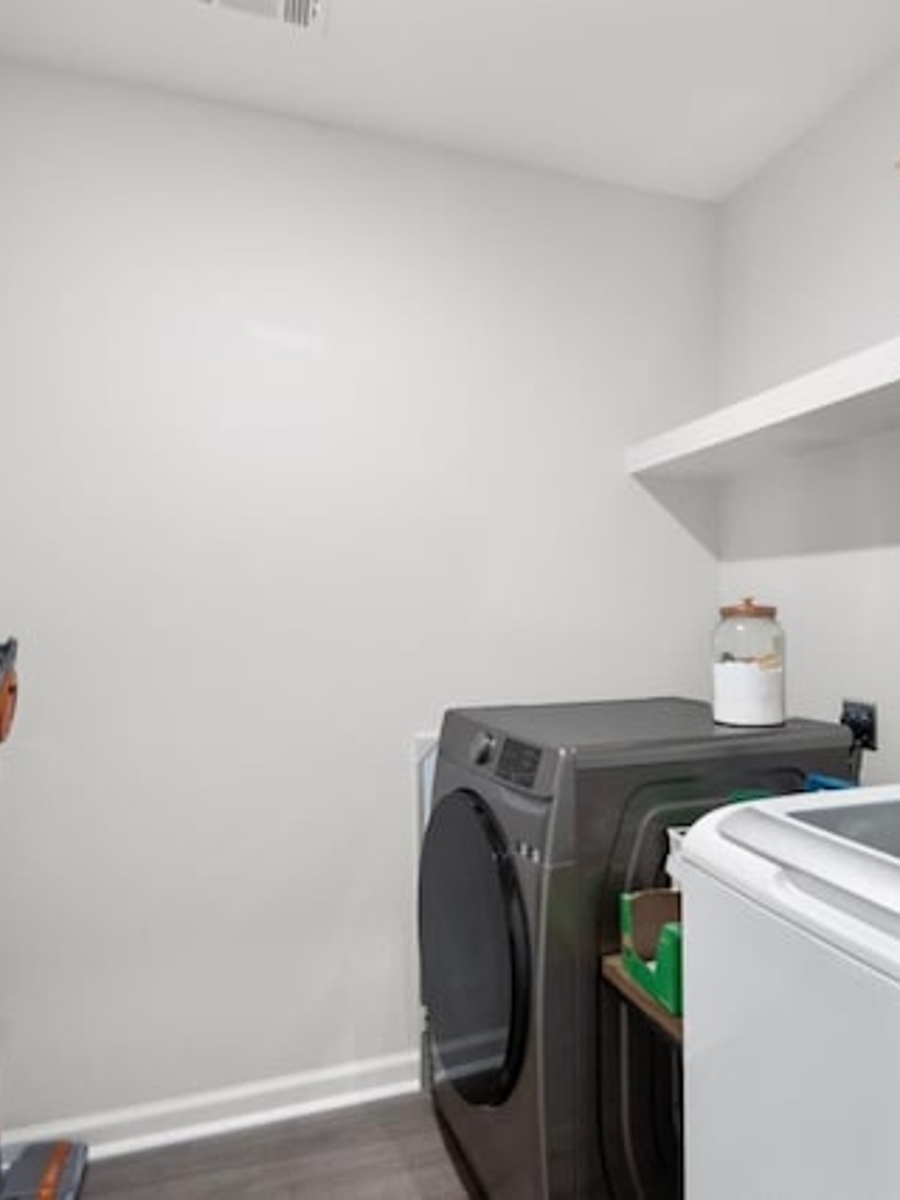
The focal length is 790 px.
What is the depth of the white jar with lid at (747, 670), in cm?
172.3
